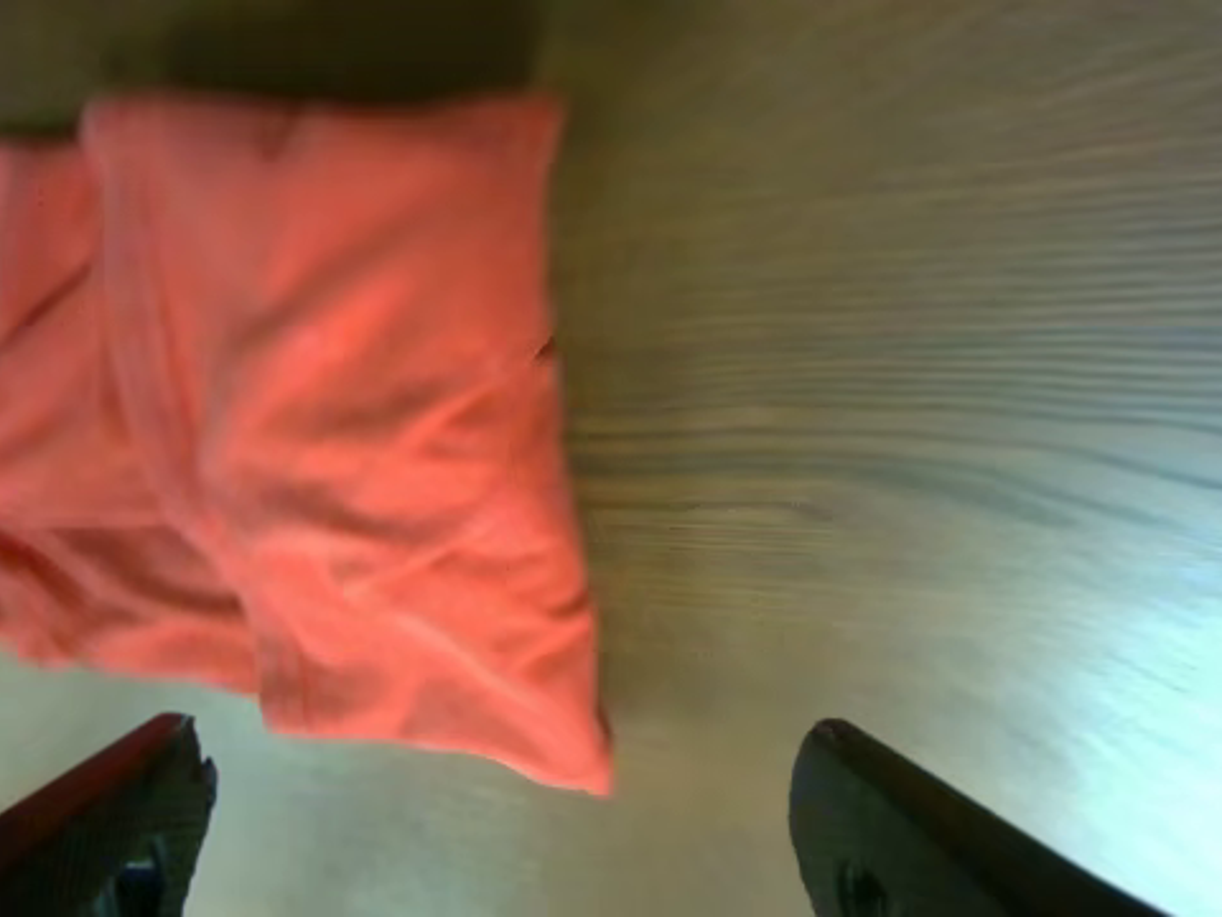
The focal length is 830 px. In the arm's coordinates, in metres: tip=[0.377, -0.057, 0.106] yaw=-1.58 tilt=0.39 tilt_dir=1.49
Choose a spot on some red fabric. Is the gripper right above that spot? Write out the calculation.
Red fabric: pixel (126, 429)
Where the gripper would land: (690, 426)
Offset right in the picture: about -0.157 m
Offset up in the picture: about -0.016 m
Picture right, in the arm's axes = (cos(yaw), sin(yaw)) = (cos(-1.58), sin(-1.58)) = (-0.009, -1.000)
Picture up, in the arm's axes = (-sin(yaw), cos(yaw)) = (1.000, -0.009)
Move = offset right * picture right + offset up * picture up = -0.157 * (-0.009, -1.000) + (-0.016) * (1.000, -0.009) = (-0.015, 0.157) m
Target = tip + move = (0.377, -0.057) + (-0.015, 0.157) = (0.362, 0.100) m
Length of the move = sqrt((-0.015)^2 + 0.157^2) = 0.158 m
Lined up (within 0.02 m)? 0.158 >= 0.02, so no
